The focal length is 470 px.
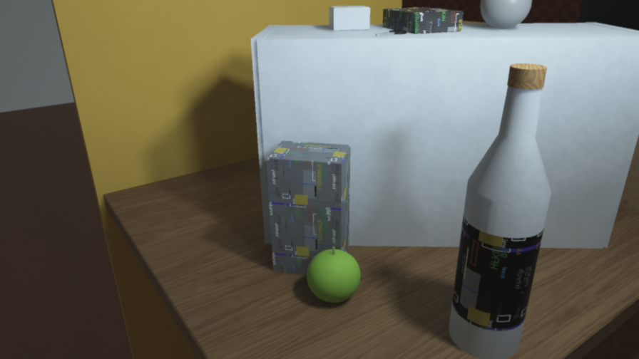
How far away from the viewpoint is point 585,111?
609 millimetres

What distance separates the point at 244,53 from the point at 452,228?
1.798 feet

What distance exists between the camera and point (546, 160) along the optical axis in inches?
25.12

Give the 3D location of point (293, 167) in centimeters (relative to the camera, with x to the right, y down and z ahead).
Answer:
(-3.2, -1.5, 57.5)

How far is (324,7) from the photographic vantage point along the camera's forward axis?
1024 millimetres

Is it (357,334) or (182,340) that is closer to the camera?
(357,334)

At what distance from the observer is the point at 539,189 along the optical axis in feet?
1.386

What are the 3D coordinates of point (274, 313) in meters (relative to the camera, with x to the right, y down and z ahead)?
(-0.054, 0.163, 0.566)

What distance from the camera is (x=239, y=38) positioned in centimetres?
93.5

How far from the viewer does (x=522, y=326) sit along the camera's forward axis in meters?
0.493

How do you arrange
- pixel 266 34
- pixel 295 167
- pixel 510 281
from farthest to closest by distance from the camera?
pixel 266 34, pixel 295 167, pixel 510 281

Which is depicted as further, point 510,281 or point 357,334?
point 357,334

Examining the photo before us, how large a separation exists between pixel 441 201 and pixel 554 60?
0.232 metres

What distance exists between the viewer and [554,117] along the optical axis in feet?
2.012

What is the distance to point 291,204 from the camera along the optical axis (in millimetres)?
597

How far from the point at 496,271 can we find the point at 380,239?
0.260m

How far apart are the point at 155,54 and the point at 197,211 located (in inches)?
11.87
